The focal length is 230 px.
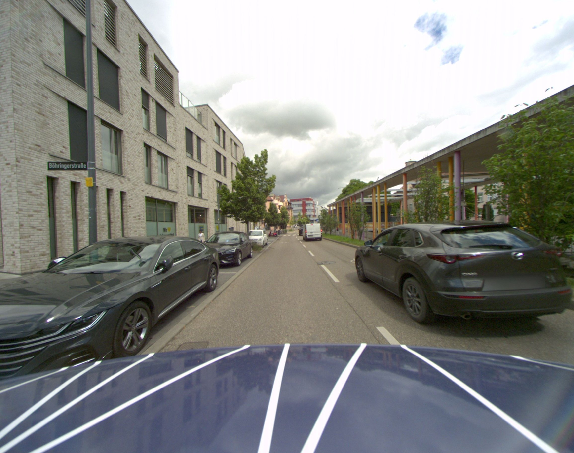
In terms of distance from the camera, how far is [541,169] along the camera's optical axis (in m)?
4.57

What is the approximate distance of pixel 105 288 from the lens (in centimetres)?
294

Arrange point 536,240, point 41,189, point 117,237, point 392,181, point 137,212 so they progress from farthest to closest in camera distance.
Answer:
point 392,181 → point 137,212 → point 117,237 → point 41,189 → point 536,240

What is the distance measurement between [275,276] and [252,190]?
7896 mm

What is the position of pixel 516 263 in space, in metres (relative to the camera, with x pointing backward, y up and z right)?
(-2.26, -0.37, 2.30)

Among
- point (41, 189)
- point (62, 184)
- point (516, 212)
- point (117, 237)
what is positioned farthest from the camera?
point (117, 237)

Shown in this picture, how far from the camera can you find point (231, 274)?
8382 mm

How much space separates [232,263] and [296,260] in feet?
10.3

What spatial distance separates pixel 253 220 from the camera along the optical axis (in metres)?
14.6

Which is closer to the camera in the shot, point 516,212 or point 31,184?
point 516,212

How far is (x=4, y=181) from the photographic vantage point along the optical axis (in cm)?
761

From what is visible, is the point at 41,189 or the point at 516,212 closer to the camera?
the point at 516,212

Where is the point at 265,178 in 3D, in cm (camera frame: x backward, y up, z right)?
(-1599, 334, -155)

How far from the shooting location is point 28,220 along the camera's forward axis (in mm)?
7877

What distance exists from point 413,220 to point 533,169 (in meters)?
4.15

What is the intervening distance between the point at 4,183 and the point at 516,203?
15012mm

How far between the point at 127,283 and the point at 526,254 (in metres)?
4.89

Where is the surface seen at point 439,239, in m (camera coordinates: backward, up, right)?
(-2.98, -0.17, 2.01)

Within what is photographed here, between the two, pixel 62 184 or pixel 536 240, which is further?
pixel 62 184

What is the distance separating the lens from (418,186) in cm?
886

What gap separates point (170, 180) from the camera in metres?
17.1

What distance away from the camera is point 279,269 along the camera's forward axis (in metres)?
9.12

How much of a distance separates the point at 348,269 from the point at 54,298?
7.07m
